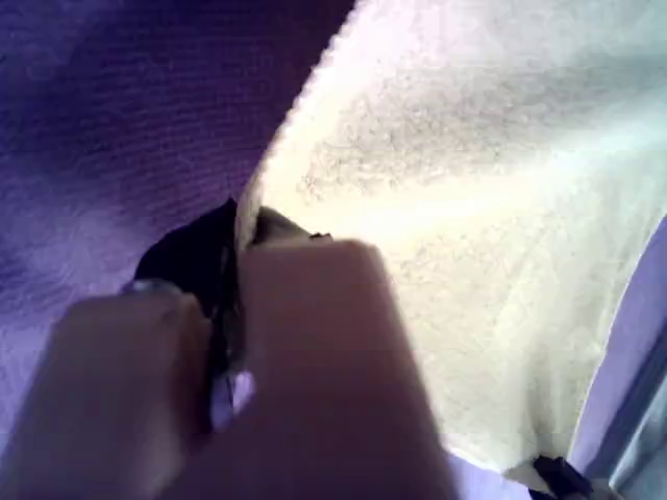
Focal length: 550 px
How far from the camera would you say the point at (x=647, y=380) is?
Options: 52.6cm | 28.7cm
52.6cm
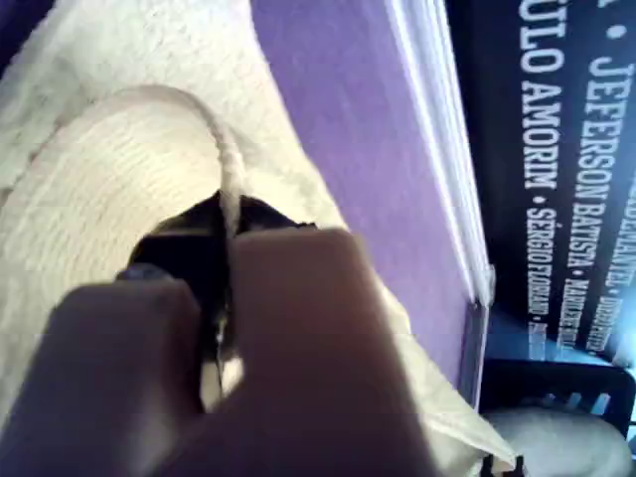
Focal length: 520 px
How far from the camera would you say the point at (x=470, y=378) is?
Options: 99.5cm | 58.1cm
58.1cm
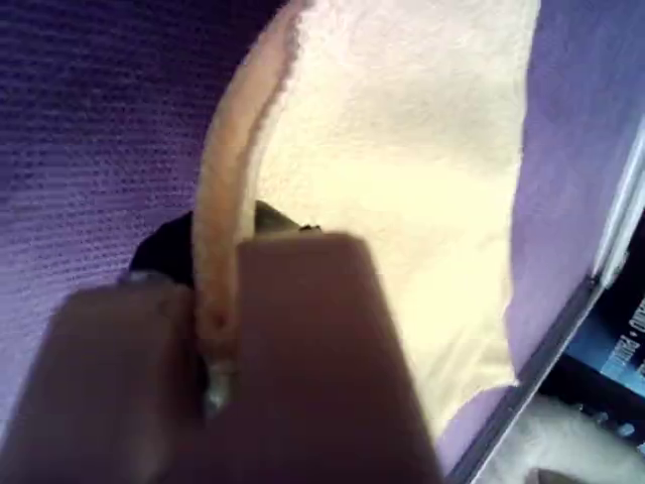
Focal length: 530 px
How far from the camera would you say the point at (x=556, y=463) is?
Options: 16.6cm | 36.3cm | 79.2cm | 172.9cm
79.2cm
